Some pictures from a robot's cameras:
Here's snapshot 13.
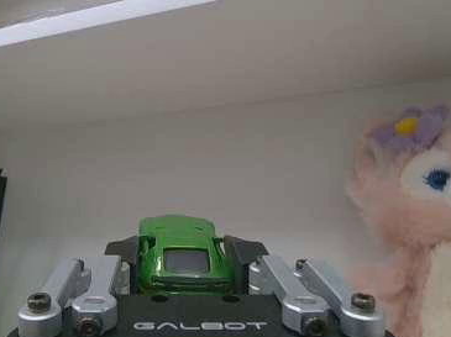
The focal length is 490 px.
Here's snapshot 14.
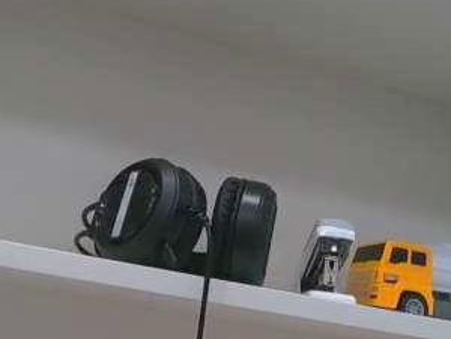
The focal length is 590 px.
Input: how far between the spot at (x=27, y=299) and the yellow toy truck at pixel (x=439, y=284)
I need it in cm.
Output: 43.8
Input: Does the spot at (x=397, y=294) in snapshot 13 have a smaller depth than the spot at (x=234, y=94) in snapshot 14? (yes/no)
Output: yes
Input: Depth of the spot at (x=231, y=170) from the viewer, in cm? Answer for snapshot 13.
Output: 57.9
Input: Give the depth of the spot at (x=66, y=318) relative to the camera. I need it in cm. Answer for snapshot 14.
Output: 61.6
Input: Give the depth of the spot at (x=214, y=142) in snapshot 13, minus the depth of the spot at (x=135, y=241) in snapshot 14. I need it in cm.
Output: 13.1
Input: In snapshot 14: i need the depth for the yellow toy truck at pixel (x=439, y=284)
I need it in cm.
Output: 63.8
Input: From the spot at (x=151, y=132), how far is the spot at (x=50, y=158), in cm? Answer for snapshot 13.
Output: 15.6
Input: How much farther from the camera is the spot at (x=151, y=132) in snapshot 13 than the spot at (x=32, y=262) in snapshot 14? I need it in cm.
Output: 22.1
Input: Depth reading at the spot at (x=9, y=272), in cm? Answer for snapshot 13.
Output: 63.6
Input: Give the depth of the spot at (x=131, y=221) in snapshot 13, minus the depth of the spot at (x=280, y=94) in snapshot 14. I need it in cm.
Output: -17.6
